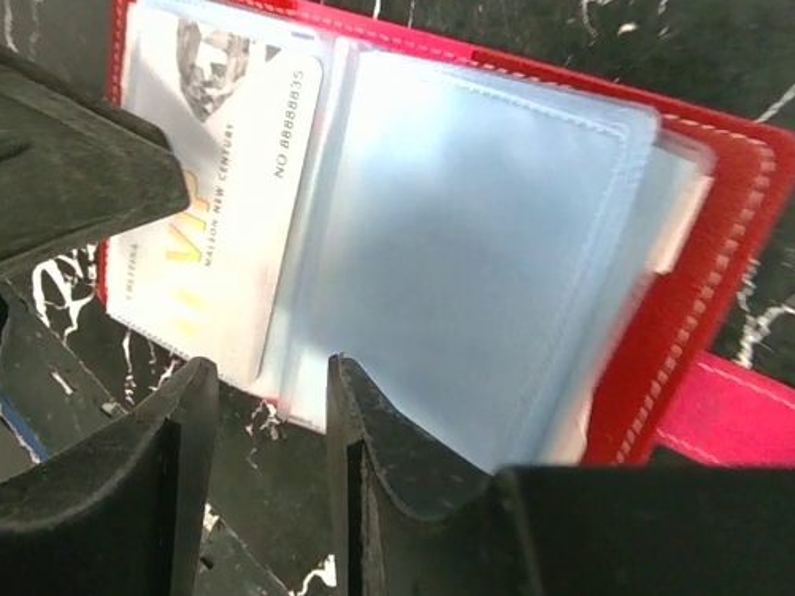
Horizontally, the gripper falls on this side of the red card holder at (757, 149) in the photo: left
The side of the image the red card holder at (757, 149) must move toward to reach the pale credit card is the left.
The depth of the pale credit card relative to the red card holder at (757, 149), from the camera's perspective: farther.
